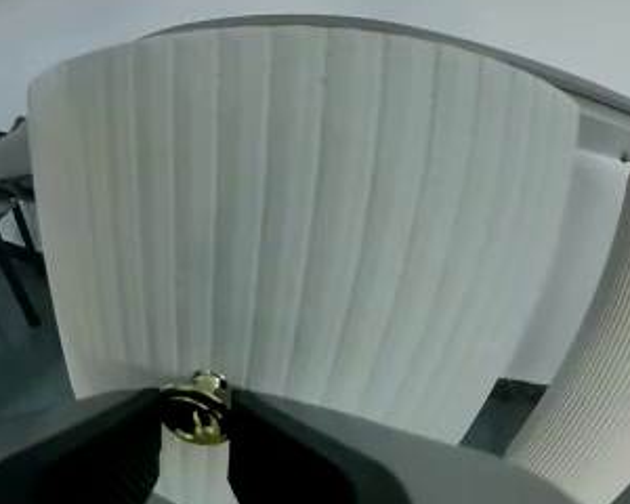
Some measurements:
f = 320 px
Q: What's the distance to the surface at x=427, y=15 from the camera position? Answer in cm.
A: 68.1
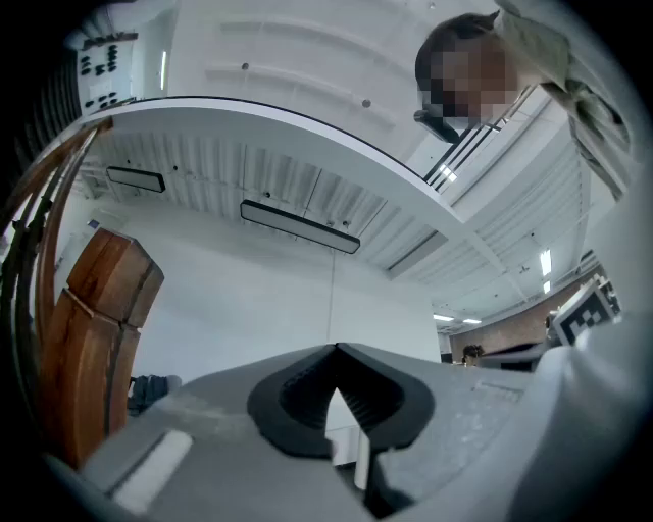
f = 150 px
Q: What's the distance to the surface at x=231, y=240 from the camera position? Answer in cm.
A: 163.6
